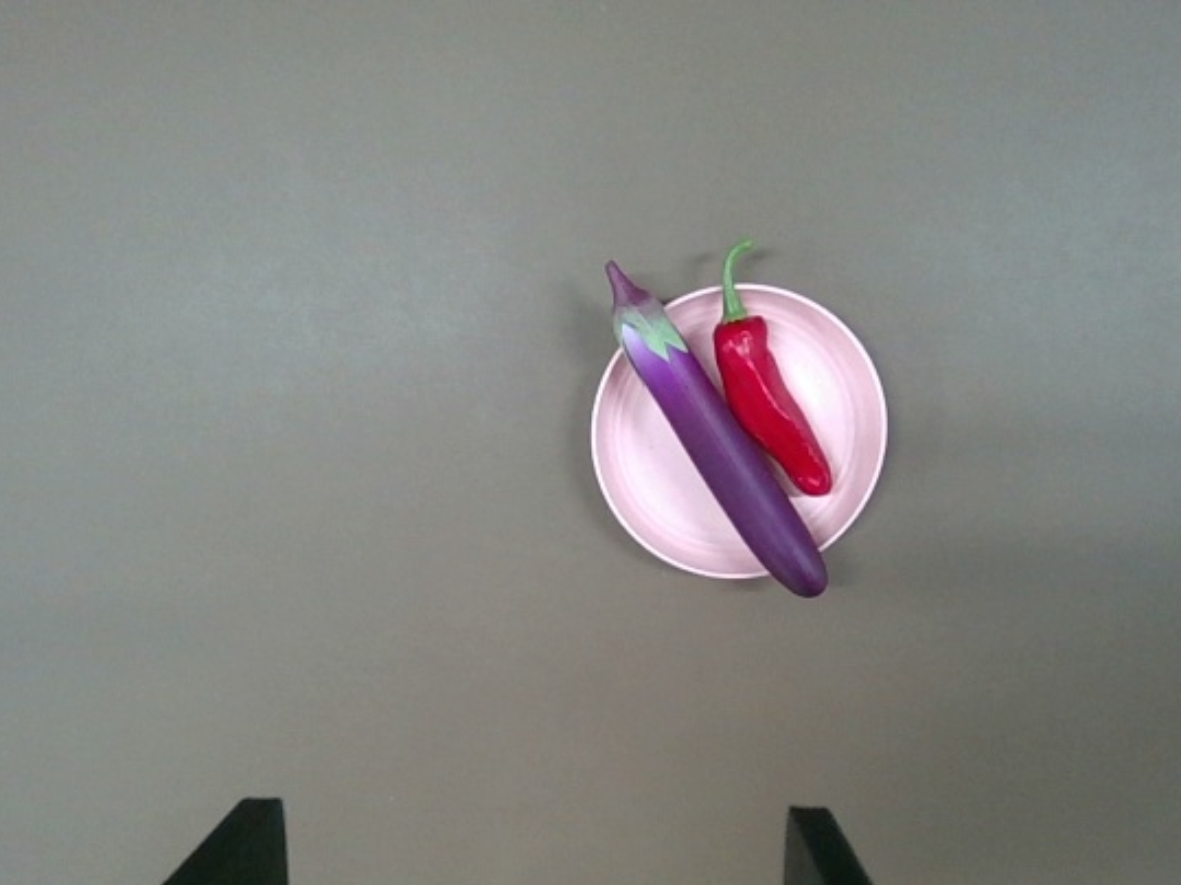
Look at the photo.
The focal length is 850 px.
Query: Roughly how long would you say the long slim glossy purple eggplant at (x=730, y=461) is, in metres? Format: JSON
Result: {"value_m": 0.25}
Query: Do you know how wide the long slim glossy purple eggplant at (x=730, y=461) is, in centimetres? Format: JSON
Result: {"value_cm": 4}
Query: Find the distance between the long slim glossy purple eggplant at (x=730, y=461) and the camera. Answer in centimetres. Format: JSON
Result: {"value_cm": 55}
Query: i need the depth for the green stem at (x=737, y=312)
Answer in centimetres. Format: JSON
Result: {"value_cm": 55}
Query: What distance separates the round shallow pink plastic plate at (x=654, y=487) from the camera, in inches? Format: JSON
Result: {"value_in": 24}
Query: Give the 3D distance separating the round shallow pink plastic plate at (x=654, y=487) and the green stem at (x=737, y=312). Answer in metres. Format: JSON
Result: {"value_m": 0.13}
